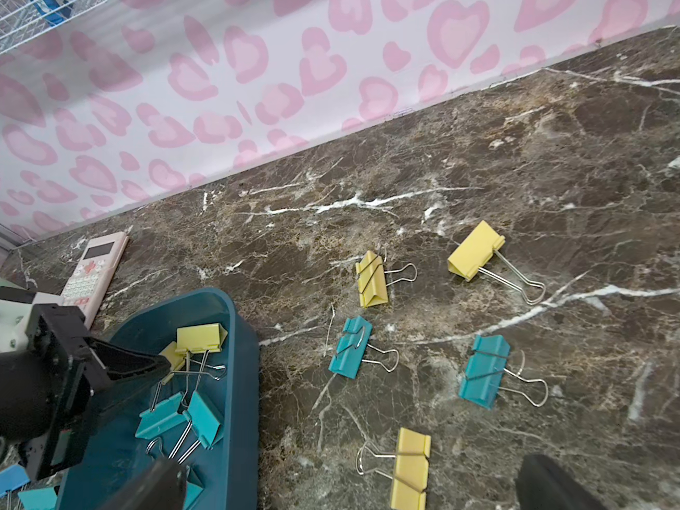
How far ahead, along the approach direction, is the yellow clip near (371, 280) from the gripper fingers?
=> Around 24.1 cm
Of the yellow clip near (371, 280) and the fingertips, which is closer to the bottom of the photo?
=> The fingertips
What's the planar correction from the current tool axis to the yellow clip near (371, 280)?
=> Right: 2.3 cm and down: 6.6 cm
